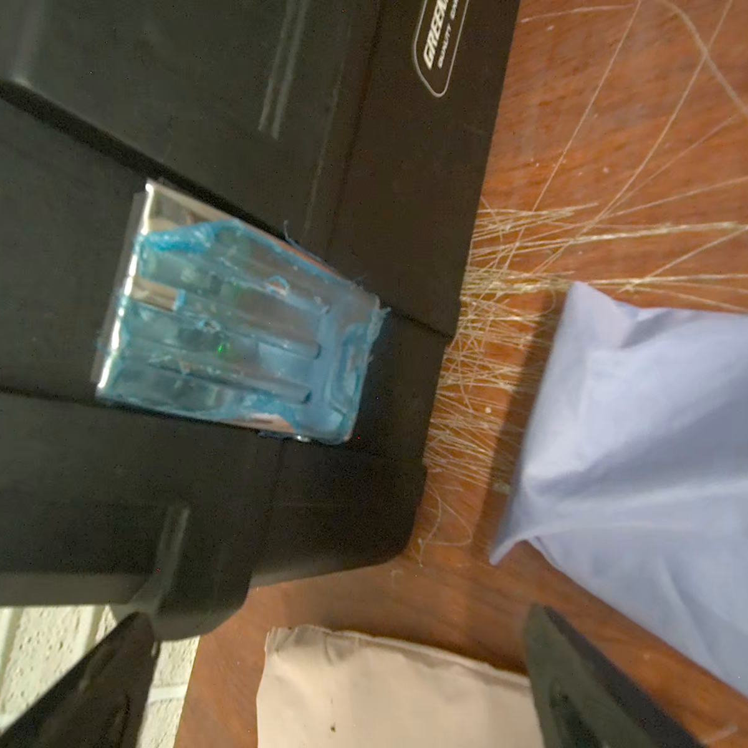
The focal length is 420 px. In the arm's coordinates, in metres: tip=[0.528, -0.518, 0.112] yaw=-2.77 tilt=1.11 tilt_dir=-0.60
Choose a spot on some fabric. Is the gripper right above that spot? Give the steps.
Fabric: pixel (733, 481)
Going straight down, the gripper lands at: (528, 599)
Error right in the image: about 0.064 m
Error up in the image: about 0.031 m
Image right, in the arm's axes = (cos(yaw), sin(yaw)) = (cos(-2.77), sin(-2.77)) = (-0.932, -0.363)
Image up, in the arm's axes = (-sin(yaw), cos(yaw)) = (0.363, -0.932)
Move = error right * image right + error up * image up = 0.064 * (-0.932, -0.363) + 0.031 * (0.363, -0.932) = (-0.048, -0.052) m
Target = tip + move = (0.528, -0.518) + (-0.048, -0.052) = (0.480, -0.570) m
Distance to move = sqrt((-0.048)^2 + (-0.052)^2) = 0.071 m
Lined up (within 0.02 m)? 0.071 >= 0.02, so no
